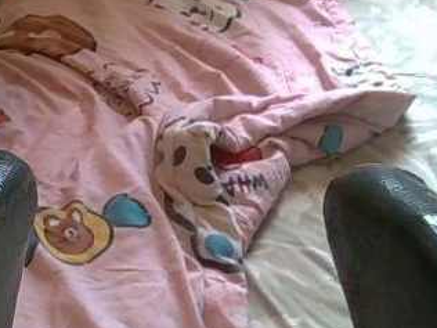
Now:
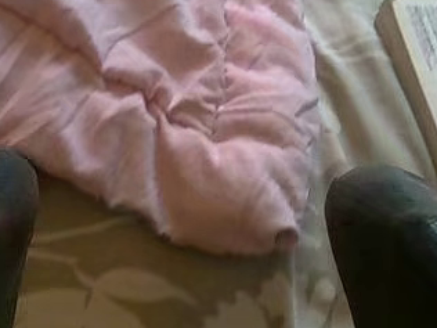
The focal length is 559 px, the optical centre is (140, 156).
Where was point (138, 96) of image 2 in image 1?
out of view
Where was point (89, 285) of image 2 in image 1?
out of view
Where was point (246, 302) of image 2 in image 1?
out of view
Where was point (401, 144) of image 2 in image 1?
out of view
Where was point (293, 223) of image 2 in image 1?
out of view
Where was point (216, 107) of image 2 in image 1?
out of view
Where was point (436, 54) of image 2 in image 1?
out of view
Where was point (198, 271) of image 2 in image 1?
out of view
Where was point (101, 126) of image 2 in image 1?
out of view
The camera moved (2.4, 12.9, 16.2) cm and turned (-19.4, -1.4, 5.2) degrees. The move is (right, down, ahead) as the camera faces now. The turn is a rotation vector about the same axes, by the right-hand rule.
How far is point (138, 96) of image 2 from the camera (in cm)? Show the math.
In image 1: out of view, so can't triangulate
Depth by eye ~ 23.5 cm
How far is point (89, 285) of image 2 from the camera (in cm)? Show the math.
In image 1: out of view, so can't triangulate
Depth by eye ~ 23.5 cm
